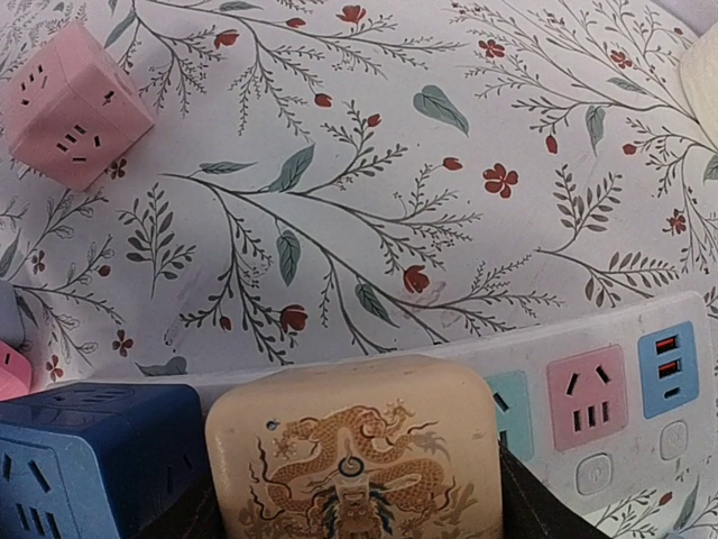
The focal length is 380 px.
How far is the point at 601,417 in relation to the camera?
11.5 centimetres

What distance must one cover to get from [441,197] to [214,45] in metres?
0.157

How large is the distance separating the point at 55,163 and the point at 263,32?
0.437 feet

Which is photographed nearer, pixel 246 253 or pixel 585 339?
pixel 585 339

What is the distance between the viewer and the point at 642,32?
0.179 metres

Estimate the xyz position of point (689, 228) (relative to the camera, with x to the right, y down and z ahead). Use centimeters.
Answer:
(17.9, -2.1, 15.4)

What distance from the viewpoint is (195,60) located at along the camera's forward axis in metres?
0.185

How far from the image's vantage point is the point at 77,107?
0.424 ft

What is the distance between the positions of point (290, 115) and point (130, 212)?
95 millimetres

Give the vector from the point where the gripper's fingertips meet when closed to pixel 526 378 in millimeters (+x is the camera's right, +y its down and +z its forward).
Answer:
(56, -14, 26)

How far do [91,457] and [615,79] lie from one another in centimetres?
27.8

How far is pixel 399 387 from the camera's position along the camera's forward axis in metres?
0.065

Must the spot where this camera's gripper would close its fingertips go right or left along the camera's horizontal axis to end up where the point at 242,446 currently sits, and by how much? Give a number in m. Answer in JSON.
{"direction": "left", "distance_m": 0.023}

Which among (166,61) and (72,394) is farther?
(166,61)

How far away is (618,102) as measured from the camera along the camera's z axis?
0.553 feet

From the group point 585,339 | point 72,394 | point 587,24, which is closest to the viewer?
point 72,394

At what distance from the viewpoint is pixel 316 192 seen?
165 mm

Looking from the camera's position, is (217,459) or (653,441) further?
(653,441)

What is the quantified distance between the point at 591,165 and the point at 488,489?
165 millimetres

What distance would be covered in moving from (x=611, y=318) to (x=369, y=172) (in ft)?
0.391

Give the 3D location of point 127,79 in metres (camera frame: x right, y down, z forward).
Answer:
(-0.141, -0.113, 0.183)

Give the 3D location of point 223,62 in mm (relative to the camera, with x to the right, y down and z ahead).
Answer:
(-76, -114, 183)

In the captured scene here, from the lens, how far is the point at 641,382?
117 mm

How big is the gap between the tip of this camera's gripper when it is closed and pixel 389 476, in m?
0.036

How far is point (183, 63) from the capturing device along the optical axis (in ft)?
0.607

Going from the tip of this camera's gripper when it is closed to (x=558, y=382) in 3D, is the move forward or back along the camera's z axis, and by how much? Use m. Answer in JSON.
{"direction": "forward", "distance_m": 0.025}

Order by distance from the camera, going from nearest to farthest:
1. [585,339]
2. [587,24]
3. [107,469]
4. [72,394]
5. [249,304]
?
[107,469] < [72,394] < [585,339] < [249,304] < [587,24]
